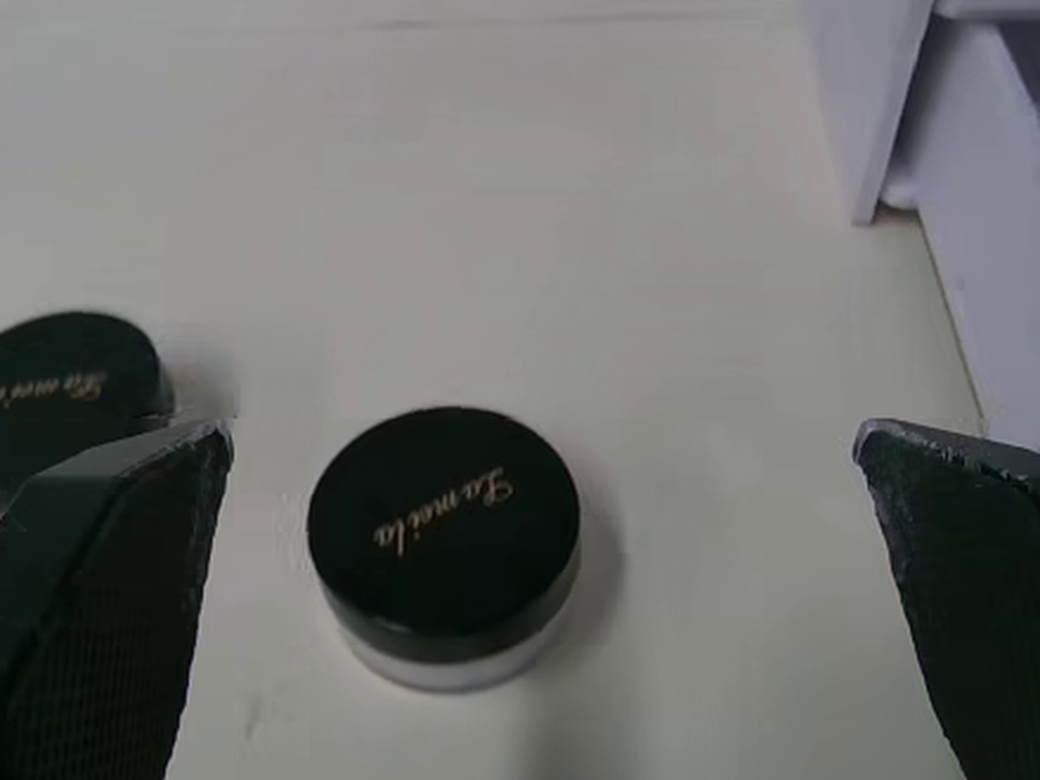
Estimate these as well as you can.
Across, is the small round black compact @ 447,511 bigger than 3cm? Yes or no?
Yes.
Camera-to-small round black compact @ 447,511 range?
Approximately 17.6cm.
